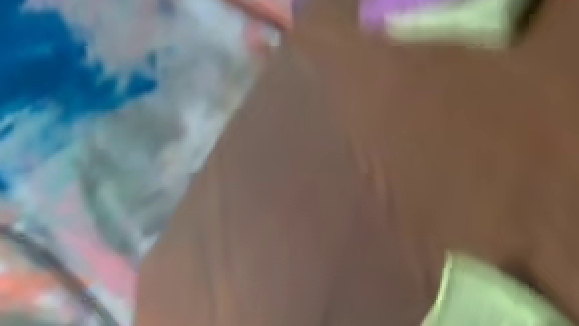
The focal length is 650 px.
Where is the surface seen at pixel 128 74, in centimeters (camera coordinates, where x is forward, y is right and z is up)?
(116.8, -29.5, 16.2)

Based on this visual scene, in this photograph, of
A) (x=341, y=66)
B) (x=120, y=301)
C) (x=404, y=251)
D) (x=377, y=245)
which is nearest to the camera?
(x=404, y=251)

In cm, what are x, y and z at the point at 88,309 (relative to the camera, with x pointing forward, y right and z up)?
(137.5, -43.1, -31.2)

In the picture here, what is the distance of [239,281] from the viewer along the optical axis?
25.19 inches

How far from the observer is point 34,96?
1160 mm

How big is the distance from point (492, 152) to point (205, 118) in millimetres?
888

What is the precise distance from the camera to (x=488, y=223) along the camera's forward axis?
361mm

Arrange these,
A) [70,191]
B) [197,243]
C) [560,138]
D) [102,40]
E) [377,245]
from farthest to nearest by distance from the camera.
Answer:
1. [70,191]
2. [102,40]
3. [197,243]
4. [377,245]
5. [560,138]

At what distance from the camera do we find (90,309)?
1376 millimetres

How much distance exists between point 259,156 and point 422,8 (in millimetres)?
321

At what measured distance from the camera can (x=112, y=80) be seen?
3.837 ft

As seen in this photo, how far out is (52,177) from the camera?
48.58 inches

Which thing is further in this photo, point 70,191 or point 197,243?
point 70,191

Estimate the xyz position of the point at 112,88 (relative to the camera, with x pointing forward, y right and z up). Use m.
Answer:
(1.175, -0.326, 0.138)

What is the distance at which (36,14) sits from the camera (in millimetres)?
1097

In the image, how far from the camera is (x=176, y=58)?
1170 mm

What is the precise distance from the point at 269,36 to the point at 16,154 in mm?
525

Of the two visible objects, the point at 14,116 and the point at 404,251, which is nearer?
the point at 404,251

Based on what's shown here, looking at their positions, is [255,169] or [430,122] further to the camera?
[255,169]

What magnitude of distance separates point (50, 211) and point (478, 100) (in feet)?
3.41

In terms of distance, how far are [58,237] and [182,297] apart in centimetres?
61.6

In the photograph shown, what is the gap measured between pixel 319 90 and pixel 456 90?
25.4 centimetres

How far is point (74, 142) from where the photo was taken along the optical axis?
1210mm
